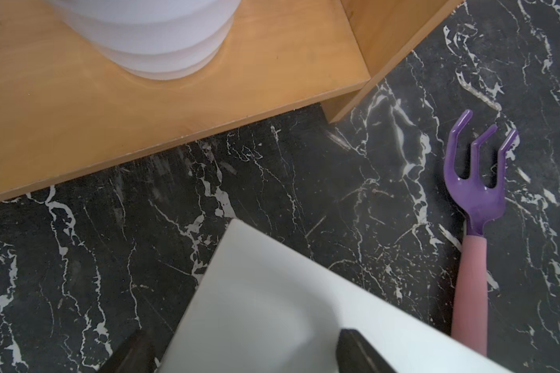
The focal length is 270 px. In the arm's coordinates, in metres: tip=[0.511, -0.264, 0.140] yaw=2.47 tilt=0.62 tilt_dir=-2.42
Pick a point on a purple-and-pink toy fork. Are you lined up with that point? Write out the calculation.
Purple-and-pink toy fork: at (475, 193)
Going straight down, the gripper lands at: (247, 345)
Gap right in the image ~ 0.235 m
Gap up in the image ~ 0.073 m
Image right, in the arm's axes = (cos(yaw), sin(yaw)) = (cos(2.47), sin(2.47)) = (-0.783, 0.622)
Image up, in the arm's axes = (-sin(yaw), cos(yaw)) = (-0.622, -0.783)
Move = gap right * image right + gap up * image up = 0.235 * (-0.783, 0.622) + 0.073 * (-0.622, -0.783) = (-0.229, 0.089) m
Target = tip + move = (0.511, -0.264) + (-0.229, 0.089) = (0.282, -0.175) m
Length of the move = sqrt((-0.229)**2 + 0.089**2) = 0.246 m
Lined up (within 0.02 m)? 0.246 >= 0.02, so no
